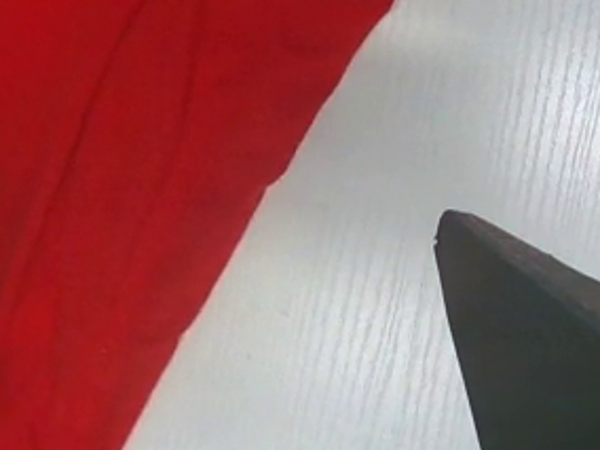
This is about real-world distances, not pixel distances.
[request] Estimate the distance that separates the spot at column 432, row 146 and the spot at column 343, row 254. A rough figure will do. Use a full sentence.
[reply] The distance from the spot at column 432, row 146 to the spot at column 343, row 254 is 0.06 metres.
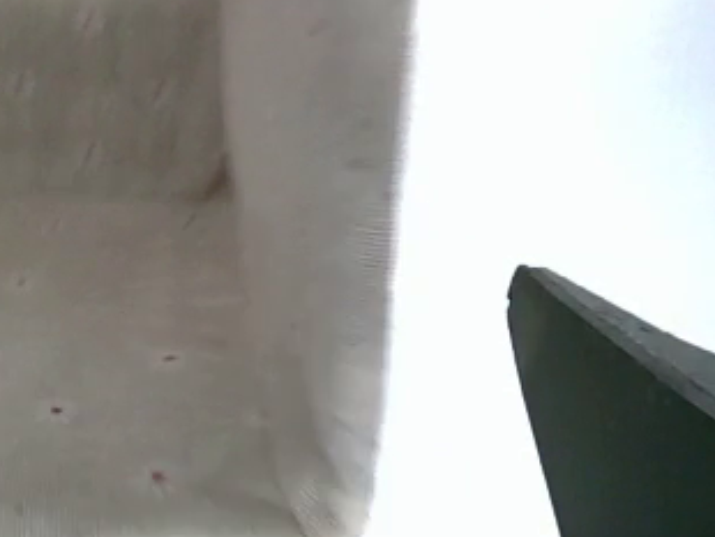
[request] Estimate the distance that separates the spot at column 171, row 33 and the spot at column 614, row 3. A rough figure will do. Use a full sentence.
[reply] The distance from the spot at column 171, row 33 to the spot at column 614, row 3 is 0.15 metres.
